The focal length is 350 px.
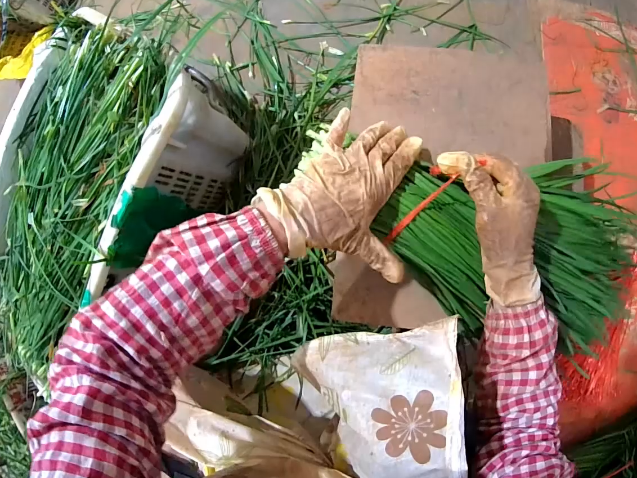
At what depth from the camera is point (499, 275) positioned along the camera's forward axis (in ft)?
0.902

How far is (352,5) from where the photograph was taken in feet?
2.251

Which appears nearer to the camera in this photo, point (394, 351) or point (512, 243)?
point (512, 243)

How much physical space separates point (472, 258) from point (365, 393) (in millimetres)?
168

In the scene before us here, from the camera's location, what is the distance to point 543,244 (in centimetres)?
31.8

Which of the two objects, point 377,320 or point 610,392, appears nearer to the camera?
point 377,320

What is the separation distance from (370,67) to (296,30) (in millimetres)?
432

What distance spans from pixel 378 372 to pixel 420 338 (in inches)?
2.12

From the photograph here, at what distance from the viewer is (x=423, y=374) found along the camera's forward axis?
10.40 inches

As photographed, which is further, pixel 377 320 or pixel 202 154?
pixel 202 154

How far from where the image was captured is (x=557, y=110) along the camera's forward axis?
58.3 cm

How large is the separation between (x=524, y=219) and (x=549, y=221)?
10.3cm

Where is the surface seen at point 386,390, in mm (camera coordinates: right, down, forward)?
(53, 127, 265)

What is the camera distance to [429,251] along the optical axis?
333 millimetres

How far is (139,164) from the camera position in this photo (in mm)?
397

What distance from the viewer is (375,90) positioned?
0.410m

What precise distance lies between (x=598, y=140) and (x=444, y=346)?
65.5 centimetres

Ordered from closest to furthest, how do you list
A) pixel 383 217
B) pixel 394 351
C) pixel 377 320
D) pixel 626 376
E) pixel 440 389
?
pixel 440 389 → pixel 394 351 → pixel 383 217 → pixel 377 320 → pixel 626 376

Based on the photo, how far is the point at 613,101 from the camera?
21.28 inches

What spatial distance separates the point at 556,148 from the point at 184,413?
2.268ft

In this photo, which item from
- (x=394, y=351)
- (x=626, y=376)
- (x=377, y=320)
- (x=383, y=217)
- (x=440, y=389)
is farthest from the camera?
(x=626, y=376)

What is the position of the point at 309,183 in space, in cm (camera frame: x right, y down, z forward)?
(-0.8, -4.9, 30.8)

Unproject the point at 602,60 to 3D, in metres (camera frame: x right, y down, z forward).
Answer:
(0.679, -0.432, 0.540)
